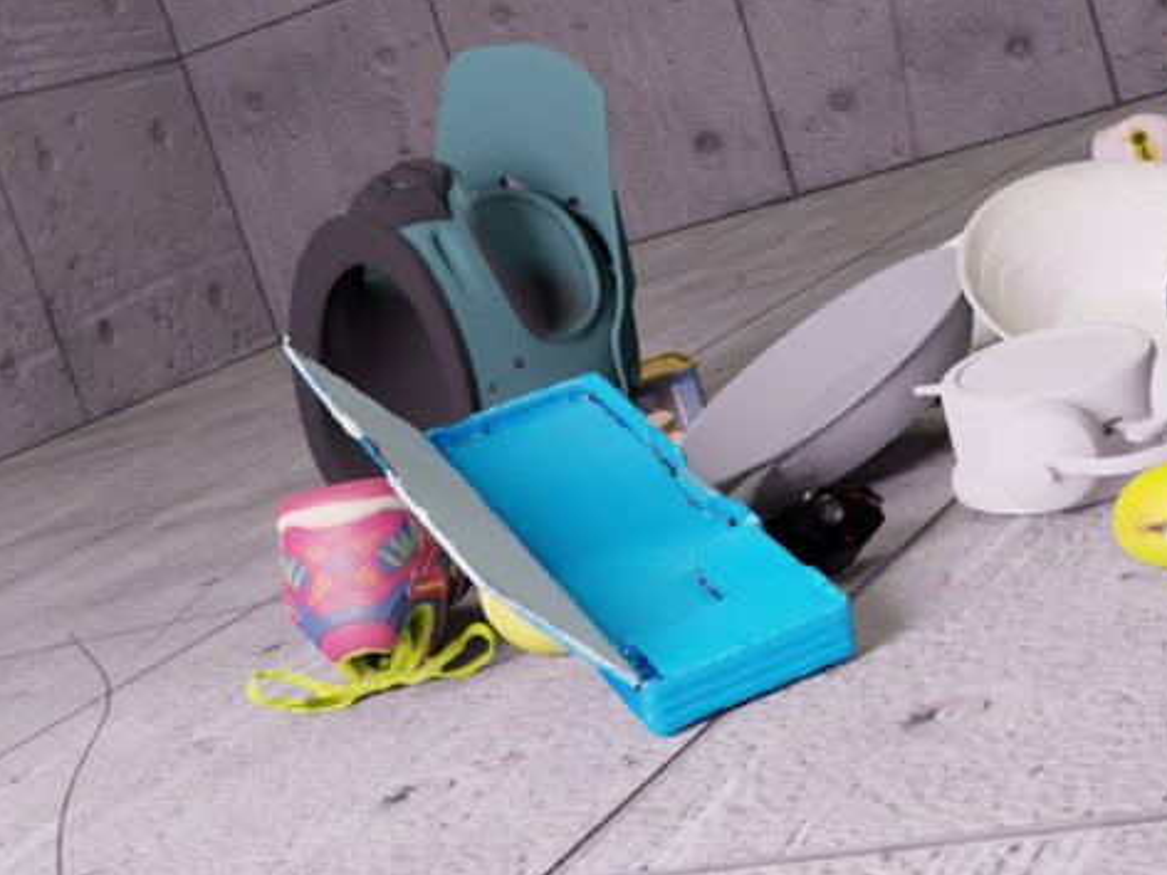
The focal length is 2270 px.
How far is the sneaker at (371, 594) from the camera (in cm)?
108.3
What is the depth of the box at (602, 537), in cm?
92.4
